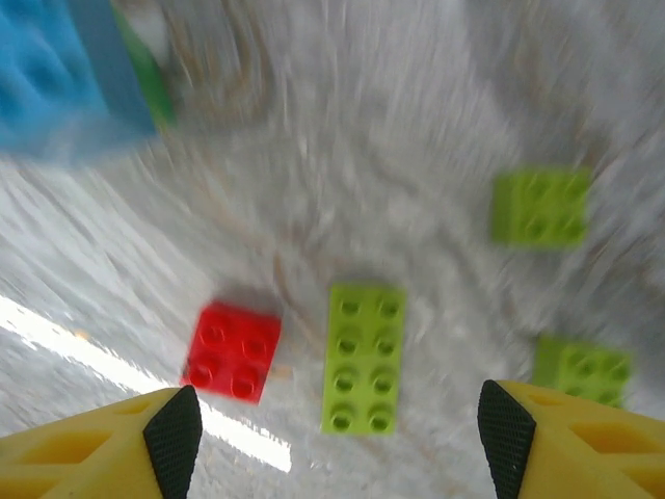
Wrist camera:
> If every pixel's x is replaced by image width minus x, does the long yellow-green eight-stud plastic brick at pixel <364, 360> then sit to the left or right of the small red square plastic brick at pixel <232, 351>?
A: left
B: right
A
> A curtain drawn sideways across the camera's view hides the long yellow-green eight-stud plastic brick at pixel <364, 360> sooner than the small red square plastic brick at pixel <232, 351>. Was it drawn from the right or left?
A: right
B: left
A
